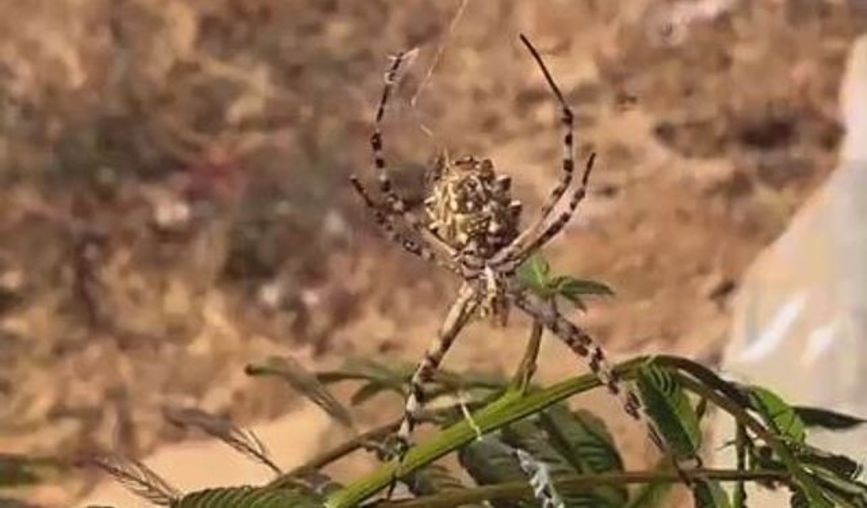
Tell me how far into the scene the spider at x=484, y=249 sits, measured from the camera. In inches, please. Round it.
15 in
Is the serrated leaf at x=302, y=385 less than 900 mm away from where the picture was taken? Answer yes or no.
yes
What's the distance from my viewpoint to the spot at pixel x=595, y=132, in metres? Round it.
0.56 m
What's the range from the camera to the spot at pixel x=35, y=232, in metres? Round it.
0.54 m
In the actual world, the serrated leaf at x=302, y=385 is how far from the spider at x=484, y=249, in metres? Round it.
0.07 m
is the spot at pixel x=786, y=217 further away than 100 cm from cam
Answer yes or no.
no
